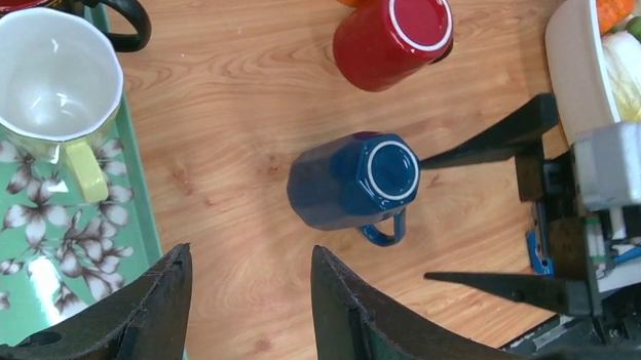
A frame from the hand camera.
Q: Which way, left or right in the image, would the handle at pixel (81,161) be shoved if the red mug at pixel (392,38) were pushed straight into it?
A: left
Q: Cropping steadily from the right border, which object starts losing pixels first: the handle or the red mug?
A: the red mug
